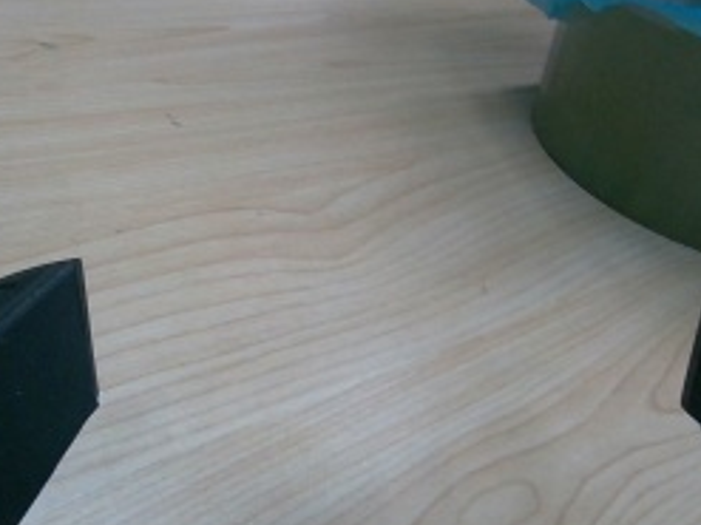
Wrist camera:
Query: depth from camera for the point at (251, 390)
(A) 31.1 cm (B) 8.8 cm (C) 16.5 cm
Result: C
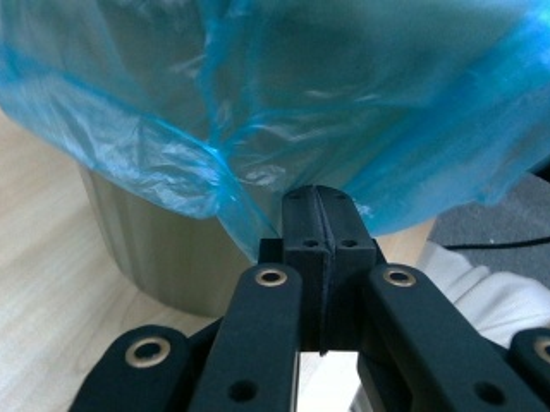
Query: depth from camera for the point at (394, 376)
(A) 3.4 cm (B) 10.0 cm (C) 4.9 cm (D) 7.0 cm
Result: D
